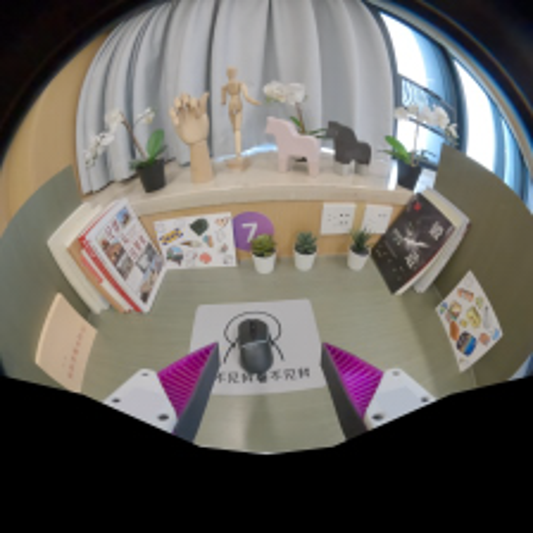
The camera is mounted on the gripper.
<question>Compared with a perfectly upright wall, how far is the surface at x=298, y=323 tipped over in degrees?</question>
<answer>89</answer>
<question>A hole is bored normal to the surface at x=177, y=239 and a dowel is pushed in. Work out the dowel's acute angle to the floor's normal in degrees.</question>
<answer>81</answer>
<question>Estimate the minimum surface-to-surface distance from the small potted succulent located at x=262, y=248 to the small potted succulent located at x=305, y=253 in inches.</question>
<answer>2</answer>
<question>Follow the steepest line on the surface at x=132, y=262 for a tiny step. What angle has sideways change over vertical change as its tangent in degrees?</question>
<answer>13</answer>
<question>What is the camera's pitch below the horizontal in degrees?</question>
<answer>42</answer>
